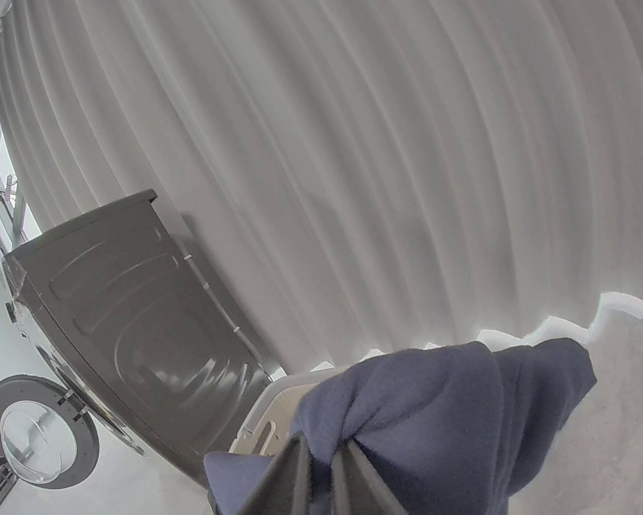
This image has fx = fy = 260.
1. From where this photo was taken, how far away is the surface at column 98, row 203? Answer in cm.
86.4 cm or so.
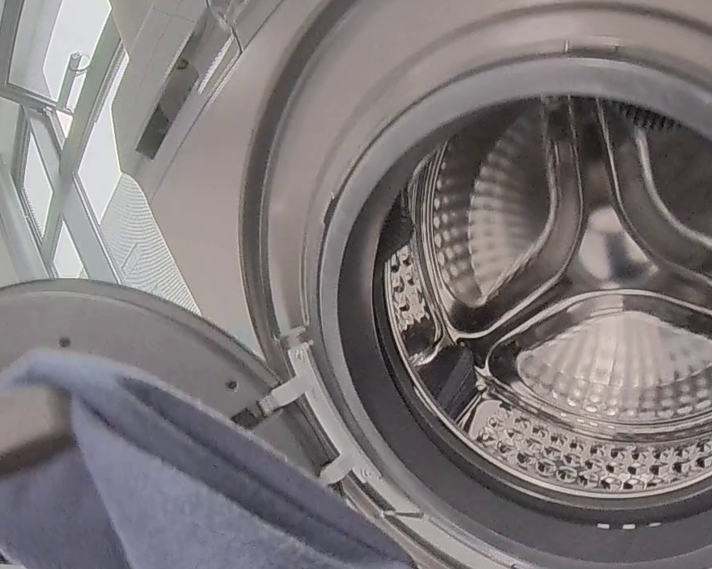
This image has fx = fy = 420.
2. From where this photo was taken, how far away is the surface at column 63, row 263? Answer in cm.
309.2 cm or so.
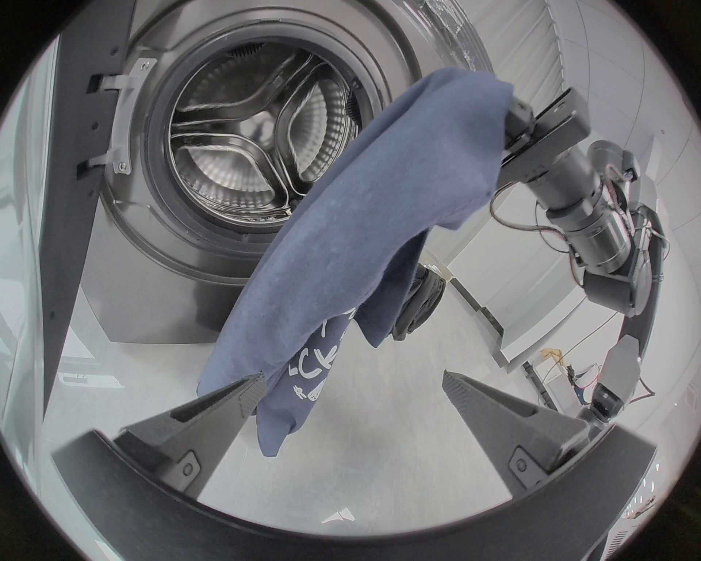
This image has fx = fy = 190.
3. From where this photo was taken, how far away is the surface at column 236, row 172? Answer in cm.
42.6 cm or so.
